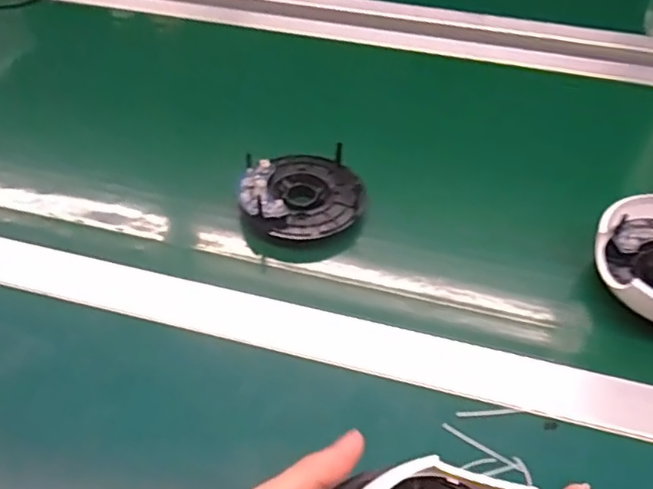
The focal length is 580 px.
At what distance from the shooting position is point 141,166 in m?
1.287

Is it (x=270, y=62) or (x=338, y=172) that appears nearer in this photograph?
(x=338, y=172)

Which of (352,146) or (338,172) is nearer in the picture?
(338,172)

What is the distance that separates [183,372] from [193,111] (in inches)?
38.67

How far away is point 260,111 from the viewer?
128.9 cm

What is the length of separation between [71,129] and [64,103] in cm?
5.8

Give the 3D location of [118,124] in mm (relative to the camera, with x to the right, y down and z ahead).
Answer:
(-432, -249, 1208)

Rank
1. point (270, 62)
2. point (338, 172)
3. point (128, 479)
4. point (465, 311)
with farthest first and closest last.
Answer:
point (270, 62) → point (338, 172) → point (465, 311) → point (128, 479)

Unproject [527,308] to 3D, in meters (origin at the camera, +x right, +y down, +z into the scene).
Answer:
(0.147, 0.047, 0.427)

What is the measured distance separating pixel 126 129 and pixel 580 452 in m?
1.113

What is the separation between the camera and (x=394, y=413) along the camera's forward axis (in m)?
0.357

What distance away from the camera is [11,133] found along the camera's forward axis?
1.056 meters

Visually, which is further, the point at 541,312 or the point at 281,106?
the point at 281,106

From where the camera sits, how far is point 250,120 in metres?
1.293

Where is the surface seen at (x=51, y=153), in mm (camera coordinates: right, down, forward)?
(-536, -177, 1134)

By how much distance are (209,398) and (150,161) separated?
1.016m

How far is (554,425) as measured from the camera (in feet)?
1.159

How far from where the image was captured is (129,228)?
18.33 inches

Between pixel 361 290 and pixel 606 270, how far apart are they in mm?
176

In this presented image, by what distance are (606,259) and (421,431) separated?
193mm

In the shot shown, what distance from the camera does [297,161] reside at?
1.669 ft

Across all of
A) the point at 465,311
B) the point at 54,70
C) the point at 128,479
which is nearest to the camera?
the point at 128,479

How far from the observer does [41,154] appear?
112.1 centimetres
